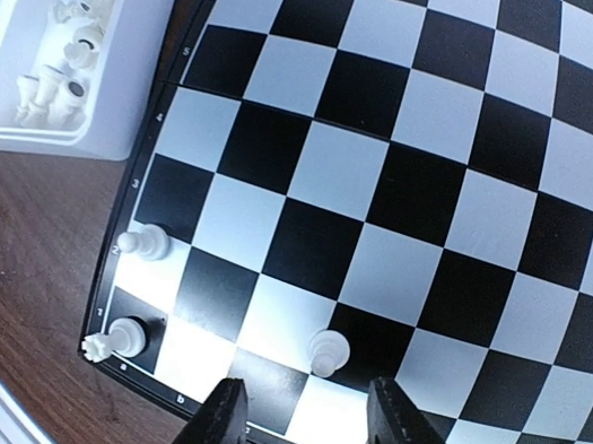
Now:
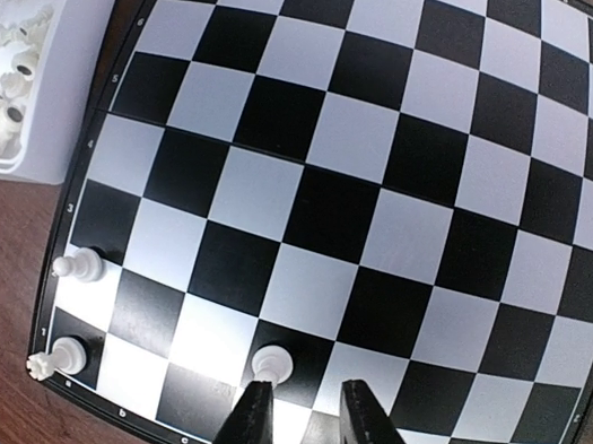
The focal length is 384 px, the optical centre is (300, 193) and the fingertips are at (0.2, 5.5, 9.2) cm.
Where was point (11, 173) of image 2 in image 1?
[73, 145]
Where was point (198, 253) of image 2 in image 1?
[275, 232]
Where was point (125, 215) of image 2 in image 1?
[196, 191]
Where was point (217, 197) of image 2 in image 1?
[297, 173]
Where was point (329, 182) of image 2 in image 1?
[415, 161]
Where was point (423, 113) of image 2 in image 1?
[506, 94]
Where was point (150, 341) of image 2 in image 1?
[217, 324]
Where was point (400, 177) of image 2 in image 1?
[485, 159]
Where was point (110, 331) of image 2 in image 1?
[173, 313]
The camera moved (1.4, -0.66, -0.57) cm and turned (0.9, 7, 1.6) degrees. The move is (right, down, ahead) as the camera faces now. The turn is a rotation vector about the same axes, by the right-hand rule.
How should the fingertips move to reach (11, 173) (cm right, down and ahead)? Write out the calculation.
Same point in image 1: (73, 145)
Lens distortion: too large to triangulate
Estimated depth: about 13.5 cm
Right of the camera: about -12.6 cm
Down from the camera: about -0.9 cm
From the fingertips = (right, down, depth) - fingertips = (-12.6, -0.9, 13.5) - (0.2, 5.5, 9.2) = (-12.8, -6.4, 4.3) cm
Would closing now pinch that exact spot? no
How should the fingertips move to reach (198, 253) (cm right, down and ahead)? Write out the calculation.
Same point in image 1: (275, 232)
Lens distortion: too large to triangulate
Estimated depth: about 15.0 cm
Right of the camera = (x - centre x) * depth / focal length = (198 - 300) * 15.0 / 384 = -4.0 cm
Down from the camera = (y - centre y) * depth / focal length = (253 - 193) * 15.0 / 384 = 2.3 cm
From the fingertips = (right, down, depth) - fingertips = (-4.0, 2.3, 15.0) - (0.2, 5.5, 9.2) = (-4.2, -3.2, 5.8) cm
Would closing now pinch that exact spot? no
